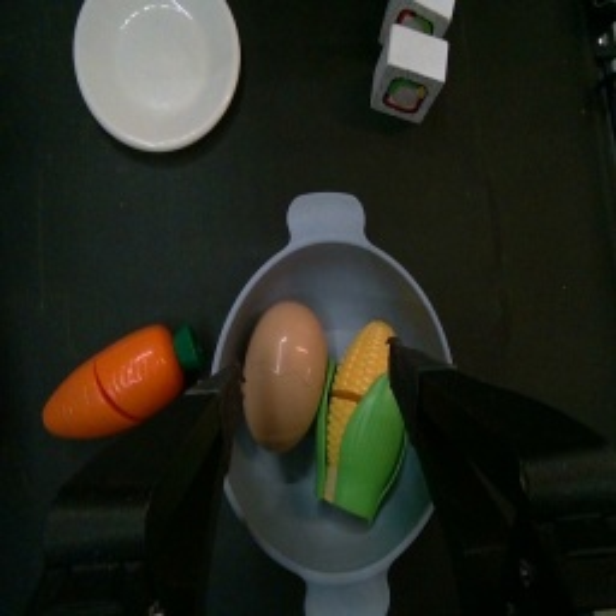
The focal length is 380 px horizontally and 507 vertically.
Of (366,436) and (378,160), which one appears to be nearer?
(366,436)

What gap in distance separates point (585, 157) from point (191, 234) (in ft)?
0.870

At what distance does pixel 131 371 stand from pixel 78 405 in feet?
0.092

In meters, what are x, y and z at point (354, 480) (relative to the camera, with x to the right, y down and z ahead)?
(0.022, 0.061, 0.180)

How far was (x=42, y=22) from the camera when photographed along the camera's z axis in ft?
0.731

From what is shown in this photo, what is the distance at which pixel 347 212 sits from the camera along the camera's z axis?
0.585 feet

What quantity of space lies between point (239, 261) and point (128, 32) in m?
0.124

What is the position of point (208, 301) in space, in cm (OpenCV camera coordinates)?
(-5.8, -0.4, 21.7)

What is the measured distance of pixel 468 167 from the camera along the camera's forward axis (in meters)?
0.245

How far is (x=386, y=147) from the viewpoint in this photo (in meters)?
0.240

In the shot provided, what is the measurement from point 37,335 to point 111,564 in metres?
0.178

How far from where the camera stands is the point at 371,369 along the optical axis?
0.619ft

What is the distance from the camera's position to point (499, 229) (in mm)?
243

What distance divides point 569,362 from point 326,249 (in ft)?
0.578

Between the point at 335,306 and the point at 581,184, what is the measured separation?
0.186 metres

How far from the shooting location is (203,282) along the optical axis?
218mm

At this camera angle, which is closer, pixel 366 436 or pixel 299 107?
pixel 366 436

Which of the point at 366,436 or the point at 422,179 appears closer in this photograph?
the point at 366,436

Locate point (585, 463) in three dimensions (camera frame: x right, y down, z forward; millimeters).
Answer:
(54, 22, 73)

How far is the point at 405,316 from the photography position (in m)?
0.195

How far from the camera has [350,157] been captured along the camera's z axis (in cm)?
23.7
